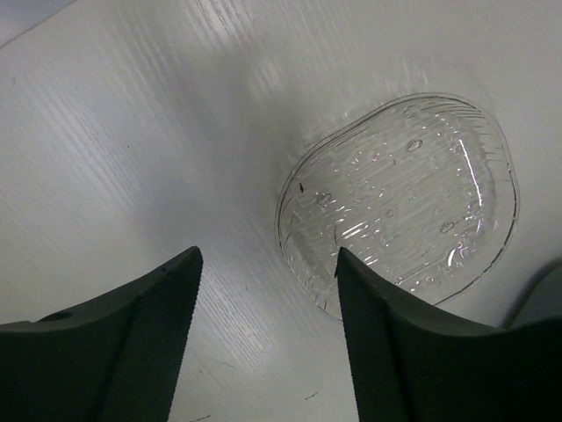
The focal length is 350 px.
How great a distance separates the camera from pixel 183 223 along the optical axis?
8.11 inches

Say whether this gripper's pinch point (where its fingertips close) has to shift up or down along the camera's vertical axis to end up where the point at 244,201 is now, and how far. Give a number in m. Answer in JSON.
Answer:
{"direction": "up", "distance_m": 0.024}

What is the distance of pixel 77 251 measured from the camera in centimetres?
20.4

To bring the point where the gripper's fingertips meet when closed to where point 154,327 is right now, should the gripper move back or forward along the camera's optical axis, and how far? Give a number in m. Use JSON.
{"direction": "back", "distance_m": 0.053}

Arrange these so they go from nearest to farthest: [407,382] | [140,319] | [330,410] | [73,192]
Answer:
[407,382] < [140,319] < [73,192] < [330,410]

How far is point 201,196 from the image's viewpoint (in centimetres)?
20.1

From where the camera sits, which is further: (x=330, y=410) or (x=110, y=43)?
(x=330, y=410)

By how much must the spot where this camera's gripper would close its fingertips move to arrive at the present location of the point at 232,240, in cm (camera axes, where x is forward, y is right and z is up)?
(6.5, -2.4, 0.0)

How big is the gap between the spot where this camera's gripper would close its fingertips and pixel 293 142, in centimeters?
7.5

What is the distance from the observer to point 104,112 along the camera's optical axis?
17.6cm

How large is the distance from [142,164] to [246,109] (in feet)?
0.212

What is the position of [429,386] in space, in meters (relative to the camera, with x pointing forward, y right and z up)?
(0.059, 0.026, -0.030)

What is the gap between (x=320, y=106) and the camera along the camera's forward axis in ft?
0.624

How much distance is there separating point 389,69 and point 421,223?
0.101 m

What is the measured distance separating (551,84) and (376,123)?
11.0 cm

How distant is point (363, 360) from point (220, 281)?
139 millimetres

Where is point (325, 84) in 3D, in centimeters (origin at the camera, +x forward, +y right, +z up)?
(18.6, 2.4, 7.0)

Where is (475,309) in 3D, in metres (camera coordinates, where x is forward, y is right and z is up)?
(0.267, 0.152, -0.074)

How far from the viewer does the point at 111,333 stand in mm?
73

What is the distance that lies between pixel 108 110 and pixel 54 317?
5.19 inches

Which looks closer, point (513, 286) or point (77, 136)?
point (77, 136)

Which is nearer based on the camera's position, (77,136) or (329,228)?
(77,136)

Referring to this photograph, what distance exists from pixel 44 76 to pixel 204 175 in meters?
0.090

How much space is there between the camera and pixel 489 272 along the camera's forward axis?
25.4 centimetres

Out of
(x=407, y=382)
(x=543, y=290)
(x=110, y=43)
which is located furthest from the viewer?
(x=543, y=290)

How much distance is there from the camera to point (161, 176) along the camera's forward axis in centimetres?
19.3

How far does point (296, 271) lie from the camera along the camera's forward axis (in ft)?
0.753
